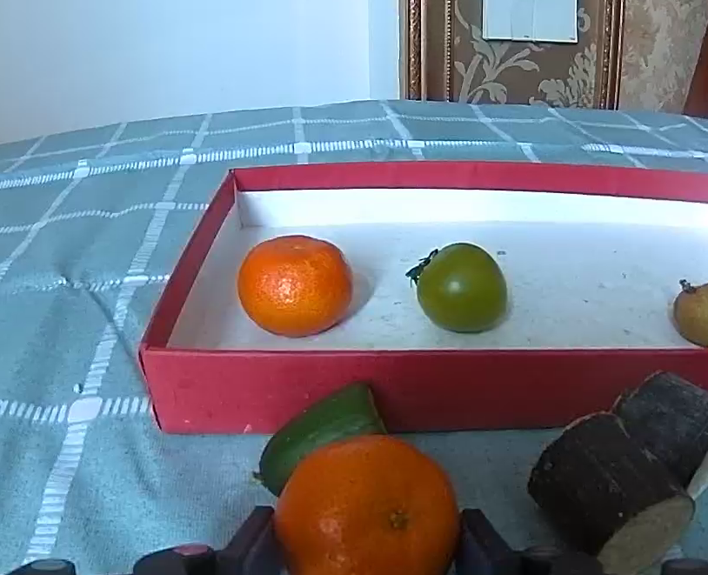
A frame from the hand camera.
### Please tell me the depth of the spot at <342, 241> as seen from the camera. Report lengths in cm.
~33.4 cm.

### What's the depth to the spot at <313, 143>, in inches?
~19.9 in.

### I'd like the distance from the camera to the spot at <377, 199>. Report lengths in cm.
~35.5 cm.

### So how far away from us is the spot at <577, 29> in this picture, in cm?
~92.2 cm.

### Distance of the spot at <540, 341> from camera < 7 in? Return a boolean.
False

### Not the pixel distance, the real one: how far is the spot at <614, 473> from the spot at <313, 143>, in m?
~0.407 m.

